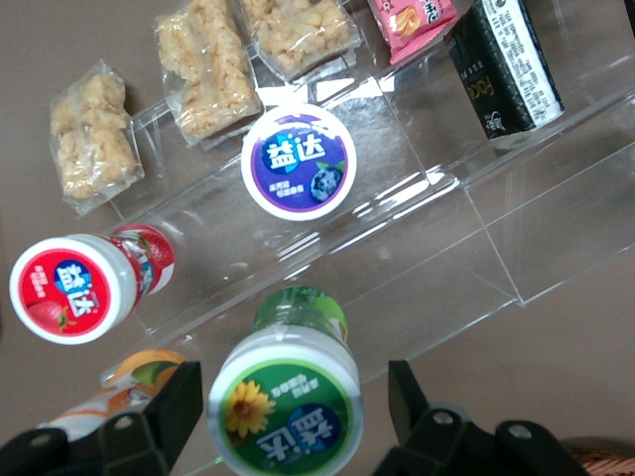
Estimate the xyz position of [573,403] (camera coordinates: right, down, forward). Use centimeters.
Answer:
(24.9, 16.3, 37.5)

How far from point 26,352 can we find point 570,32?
583 millimetres

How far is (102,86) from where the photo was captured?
30.3 centimetres

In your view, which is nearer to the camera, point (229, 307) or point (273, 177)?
point (273, 177)

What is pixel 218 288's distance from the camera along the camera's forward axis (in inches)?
14.16

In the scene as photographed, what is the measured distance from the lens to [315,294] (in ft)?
0.658

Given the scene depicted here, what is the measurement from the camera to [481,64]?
20.9cm

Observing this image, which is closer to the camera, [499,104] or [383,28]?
[499,104]

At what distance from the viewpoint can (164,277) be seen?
0.254 meters

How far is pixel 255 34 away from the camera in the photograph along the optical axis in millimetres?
299

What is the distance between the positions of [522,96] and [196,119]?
8.69 inches

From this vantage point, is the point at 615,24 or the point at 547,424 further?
the point at 547,424

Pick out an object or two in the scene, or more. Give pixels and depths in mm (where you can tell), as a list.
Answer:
- clear stand (437,228)
- green gum (286,412): 128 mm

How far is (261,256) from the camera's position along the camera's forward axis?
35.4 centimetres

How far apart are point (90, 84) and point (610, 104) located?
0.365m

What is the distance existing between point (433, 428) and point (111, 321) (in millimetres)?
164

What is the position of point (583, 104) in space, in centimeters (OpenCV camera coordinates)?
(22.7, -11.6, 32.8)

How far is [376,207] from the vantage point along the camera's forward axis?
0.347 metres
